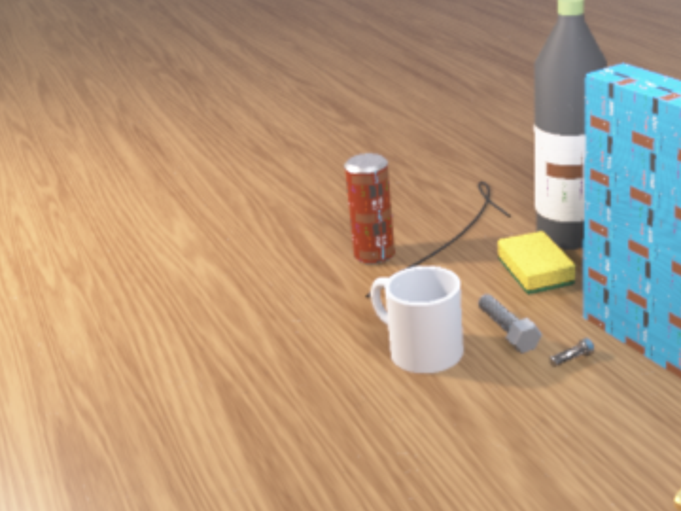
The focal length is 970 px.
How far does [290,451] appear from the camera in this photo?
933 millimetres

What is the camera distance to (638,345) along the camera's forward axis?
1.003 meters

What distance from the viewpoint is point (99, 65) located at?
84.05 inches

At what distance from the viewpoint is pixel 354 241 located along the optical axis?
4.022ft

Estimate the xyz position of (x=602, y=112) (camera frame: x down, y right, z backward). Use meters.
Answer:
(-0.141, 0.259, -0.936)

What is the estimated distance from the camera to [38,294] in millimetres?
1254

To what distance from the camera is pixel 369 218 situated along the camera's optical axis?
1.196 m

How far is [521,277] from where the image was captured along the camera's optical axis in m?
1.138

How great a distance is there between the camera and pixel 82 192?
1.528 meters

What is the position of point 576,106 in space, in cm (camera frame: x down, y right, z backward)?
(-17.5, 27.8, -112.3)

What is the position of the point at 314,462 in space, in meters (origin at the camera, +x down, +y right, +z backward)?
(0.190, -0.022, -0.915)

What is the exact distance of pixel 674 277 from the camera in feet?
3.018
